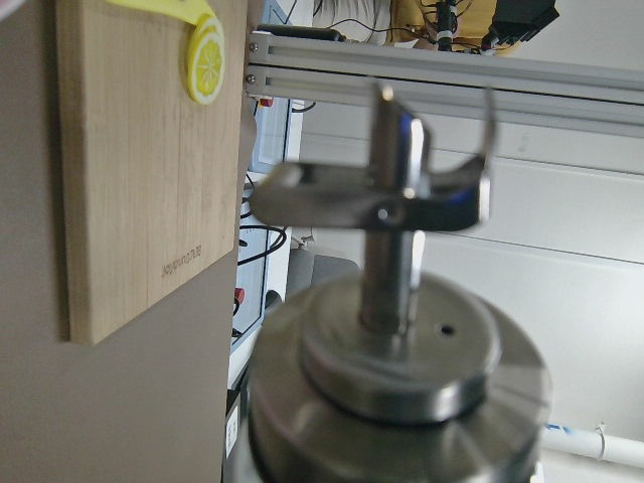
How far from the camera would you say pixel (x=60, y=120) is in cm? Around 26.3 centimetres.
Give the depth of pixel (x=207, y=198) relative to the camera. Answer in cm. Around 43.6 centimetres.
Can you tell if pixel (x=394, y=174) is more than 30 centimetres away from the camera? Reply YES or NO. NO.
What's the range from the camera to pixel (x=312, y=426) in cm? Around 15.9 centimetres.
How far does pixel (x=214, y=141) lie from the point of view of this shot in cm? Around 43.1 centimetres.
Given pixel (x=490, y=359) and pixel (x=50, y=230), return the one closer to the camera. Pixel (x=490, y=359).
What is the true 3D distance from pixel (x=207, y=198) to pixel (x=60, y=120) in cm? Around 18.0 centimetres.
